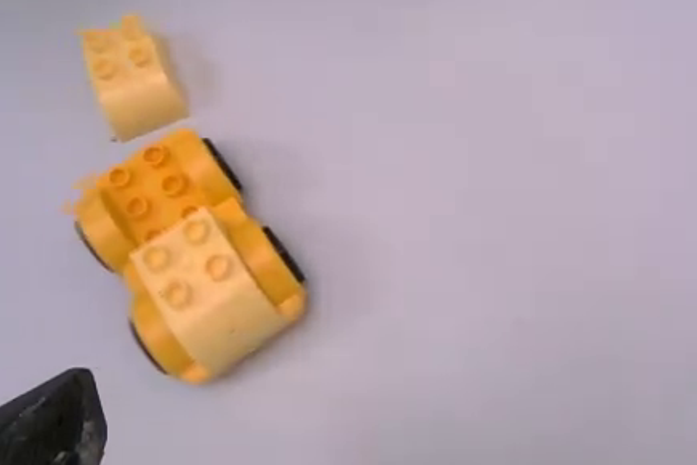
Q1. If this photo were flipped upside down, would the pale yellow block at <217, 311> appear above the small yellow studded plastic block at <141, 100>?
A1. yes

Q2. Which side of centre, right or left, is the only one the pale yellow block at <217, 311> is absent from?
A2. right

